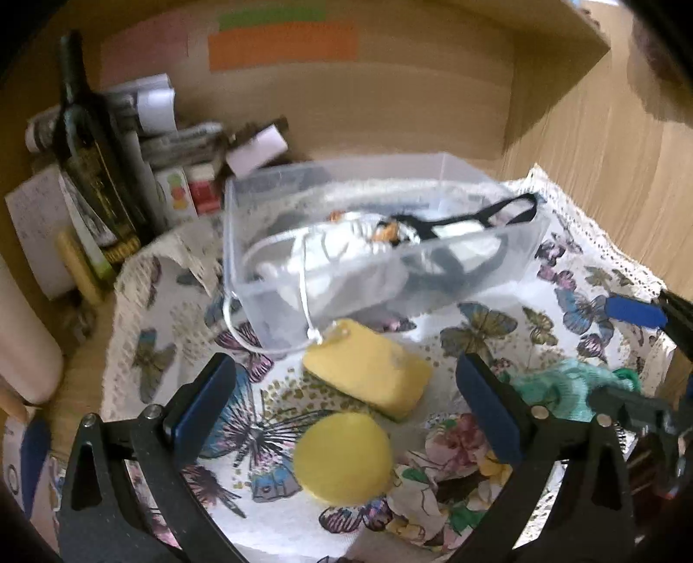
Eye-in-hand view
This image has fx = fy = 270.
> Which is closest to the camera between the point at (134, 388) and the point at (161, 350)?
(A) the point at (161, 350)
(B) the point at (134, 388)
B
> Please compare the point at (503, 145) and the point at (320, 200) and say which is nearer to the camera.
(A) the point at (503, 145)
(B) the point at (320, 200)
B
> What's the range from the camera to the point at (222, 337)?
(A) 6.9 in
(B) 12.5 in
A
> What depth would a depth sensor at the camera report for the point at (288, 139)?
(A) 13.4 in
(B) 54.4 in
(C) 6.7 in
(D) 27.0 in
A
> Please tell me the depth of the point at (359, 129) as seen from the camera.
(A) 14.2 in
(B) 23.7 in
A
